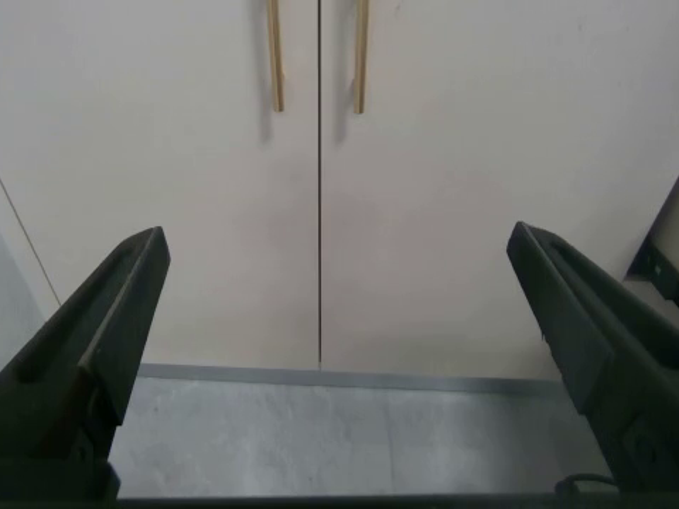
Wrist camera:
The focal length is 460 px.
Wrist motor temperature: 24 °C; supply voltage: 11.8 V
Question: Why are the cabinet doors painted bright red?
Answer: They are not red; they are white.

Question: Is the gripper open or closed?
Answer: The gripper is open, with its two fingers spread well apart.

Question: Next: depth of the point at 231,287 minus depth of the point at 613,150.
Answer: 5.4 in.

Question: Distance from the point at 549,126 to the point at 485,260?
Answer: 7.5 in.

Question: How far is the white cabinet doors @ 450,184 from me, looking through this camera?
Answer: 21.9 in.

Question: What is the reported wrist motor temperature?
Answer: 24 °C.

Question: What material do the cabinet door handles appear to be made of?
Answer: Brass-coloured metal.

